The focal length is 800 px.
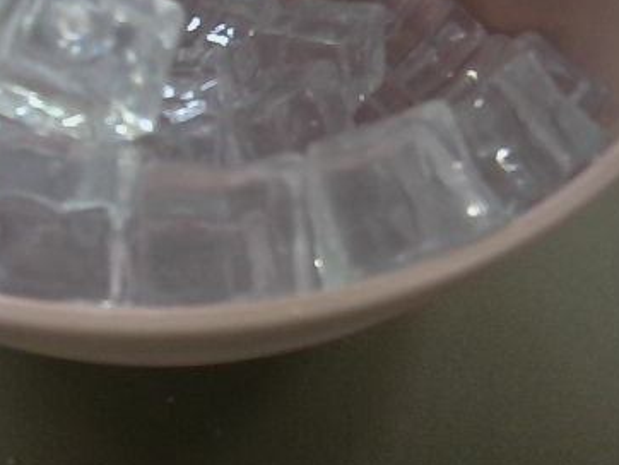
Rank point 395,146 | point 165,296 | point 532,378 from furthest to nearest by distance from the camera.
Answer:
point 532,378
point 395,146
point 165,296

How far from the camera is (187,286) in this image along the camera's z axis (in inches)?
4.88

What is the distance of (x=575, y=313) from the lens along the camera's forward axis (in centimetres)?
21.5

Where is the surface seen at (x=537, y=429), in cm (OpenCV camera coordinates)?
(5.5, 4.8, 20.0)

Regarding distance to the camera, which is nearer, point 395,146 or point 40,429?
point 395,146

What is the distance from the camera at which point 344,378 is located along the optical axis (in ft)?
0.652

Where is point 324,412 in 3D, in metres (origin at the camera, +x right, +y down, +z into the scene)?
(0.003, 0.043, 0.194)

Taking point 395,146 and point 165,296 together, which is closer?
point 165,296

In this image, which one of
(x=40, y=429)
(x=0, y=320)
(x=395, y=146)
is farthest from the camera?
(x=40, y=429)

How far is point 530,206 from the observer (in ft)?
0.463

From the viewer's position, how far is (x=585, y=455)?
0.652 feet

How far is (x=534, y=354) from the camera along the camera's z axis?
208mm

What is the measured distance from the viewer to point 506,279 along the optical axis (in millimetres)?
217

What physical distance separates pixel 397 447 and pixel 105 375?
0.072m

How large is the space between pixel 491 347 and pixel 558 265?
3.1 centimetres

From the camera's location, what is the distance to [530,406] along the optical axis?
202mm

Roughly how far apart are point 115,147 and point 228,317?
0.049 metres

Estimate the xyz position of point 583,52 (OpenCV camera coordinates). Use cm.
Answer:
(5.7, -3.8, 17.1)

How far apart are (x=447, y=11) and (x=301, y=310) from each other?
111 millimetres

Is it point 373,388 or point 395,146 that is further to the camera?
point 373,388

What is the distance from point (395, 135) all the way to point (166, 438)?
0.092 meters

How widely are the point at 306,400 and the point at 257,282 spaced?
7.8 centimetres

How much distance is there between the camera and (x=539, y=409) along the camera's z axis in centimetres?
20.2
